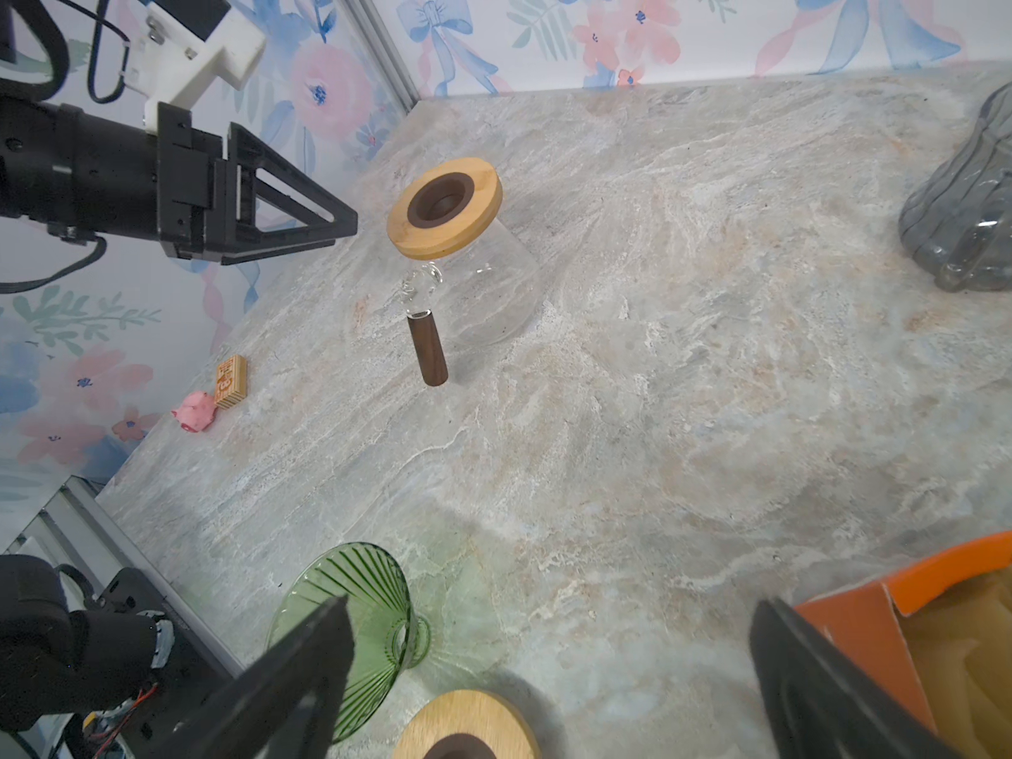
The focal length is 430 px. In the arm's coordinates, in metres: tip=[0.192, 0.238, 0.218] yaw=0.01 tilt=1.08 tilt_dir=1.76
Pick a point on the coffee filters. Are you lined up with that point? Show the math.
Coffee filters: at (1003, 663)
Spot straight below the gripper: (651, 658)
Offset right in the image: about 0.126 m
Offset up in the image: about -0.006 m
Image right, in the arm's axes = (cos(yaw), sin(yaw)) = (cos(0.01), sin(0.01)) = (1.000, 0.010)
Image up, in the arm's axes = (-sin(yaw), cos(yaw)) = (-0.010, 1.000)
Move = offset right * image right + offset up * image up = 0.126 * (1.000, 0.010) + (-0.006) * (-0.010, 1.000) = (0.126, -0.005) m
New position = tip + move = (0.192, 0.238) + (0.126, -0.005) = (0.318, 0.233) m
Distance to move = sqrt(0.126^2 + (-0.005)^2) = 0.126 m
Lined up (within 0.02 m)? 0.126 >= 0.02, so no
